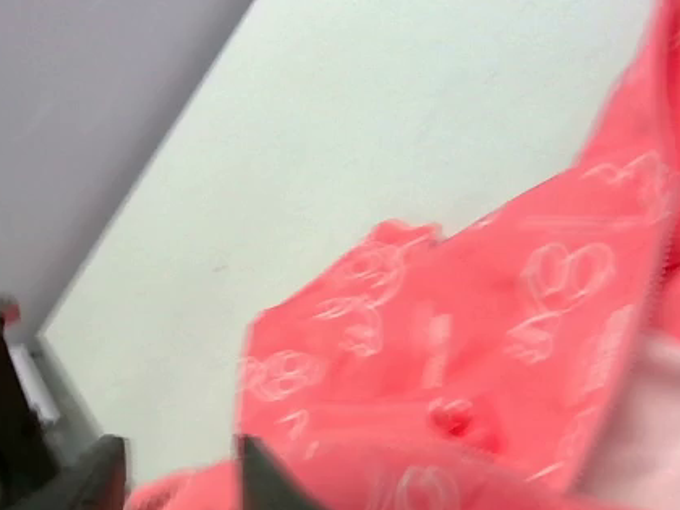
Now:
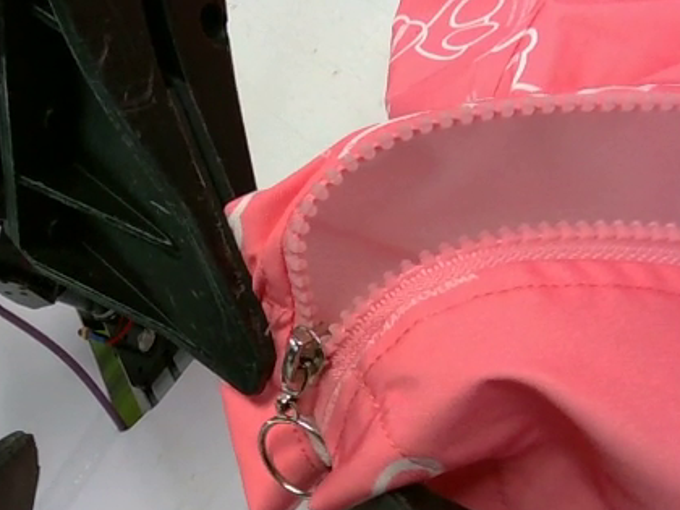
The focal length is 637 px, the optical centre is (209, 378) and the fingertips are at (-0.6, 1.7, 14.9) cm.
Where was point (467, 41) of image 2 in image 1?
[287, 387]
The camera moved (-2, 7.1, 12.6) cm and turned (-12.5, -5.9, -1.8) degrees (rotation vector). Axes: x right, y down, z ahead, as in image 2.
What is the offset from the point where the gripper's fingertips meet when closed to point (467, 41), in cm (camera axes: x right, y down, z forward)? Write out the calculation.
Same point in image 1: (287, 387)
Lens distortion: small
Without the rotation = (287, 387) rotated by (12.5, 5.9, 1.8) degrees = (359, 249)
Disparity in y = 249 − 41 = 208 px
Pixels from centre = 249 − 378 = -129 px
Depth = (focal length × move down − pixels from centre × move ahead) ÷ disparity = (637 × 7.1 − (-129) × 12.6) ÷ 208 = (4522.7 − (-1625.4)) ÷ 208 = 6148.1 ÷ 208 = 29.6 cm
Right of the camera ≈ 12.2 cm
Down from the camera ≈ -15.9 cm
From the fingertips = (right, down, depth) − fingertips = (12.2, -15.9, 29.6) − (-0.6, 1.7, 14.9) = (12.8, -17.6, 14.7) cm
Is that point where the fingertips would close? no
